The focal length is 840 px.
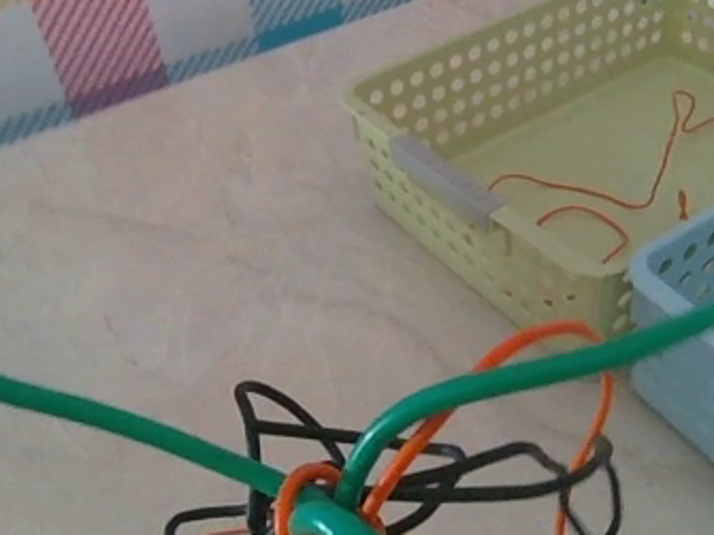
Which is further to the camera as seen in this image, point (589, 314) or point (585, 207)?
point (585, 207)

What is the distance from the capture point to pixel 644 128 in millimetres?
553

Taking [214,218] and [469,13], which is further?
[469,13]

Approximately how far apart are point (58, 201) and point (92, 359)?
159mm

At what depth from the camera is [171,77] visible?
0.74m

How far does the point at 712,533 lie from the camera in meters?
0.34

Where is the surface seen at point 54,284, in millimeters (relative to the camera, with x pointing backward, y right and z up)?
(-508, -183, -10)

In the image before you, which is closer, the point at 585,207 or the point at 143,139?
the point at 585,207

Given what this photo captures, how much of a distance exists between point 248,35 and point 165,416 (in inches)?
17.19

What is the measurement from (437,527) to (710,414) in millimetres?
123

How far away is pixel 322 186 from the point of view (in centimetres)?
55.0

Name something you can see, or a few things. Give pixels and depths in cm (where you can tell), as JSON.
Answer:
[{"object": "yellow basket", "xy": [435, 173], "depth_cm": 40.8}, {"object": "separate orange cable", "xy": [593, 212]}]

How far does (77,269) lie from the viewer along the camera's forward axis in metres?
0.52

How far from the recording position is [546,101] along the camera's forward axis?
1.872ft

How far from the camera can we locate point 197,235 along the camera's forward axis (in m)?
0.53

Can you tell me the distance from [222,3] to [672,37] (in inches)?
14.60

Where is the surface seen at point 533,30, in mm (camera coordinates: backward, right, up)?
(-534, 113, 151)

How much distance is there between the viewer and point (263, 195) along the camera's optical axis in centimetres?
55.1
